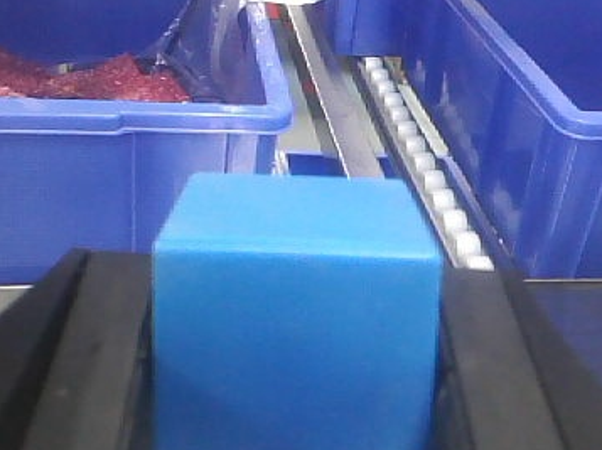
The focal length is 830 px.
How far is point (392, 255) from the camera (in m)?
0.094
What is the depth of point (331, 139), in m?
0.878
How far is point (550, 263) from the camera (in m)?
0.674
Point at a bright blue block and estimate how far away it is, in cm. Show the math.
Position in the image: (297, 344)
Edges: (154, 339), (437, 348)
Span in the image = √((437 − 154)² + (348 − 339)²) = 283 px
Real span ≈ 3.4 cm
Depth = focal length × real span ÷ span in the image = 830 × 3.4 ÷ 283 = 10.0 cm
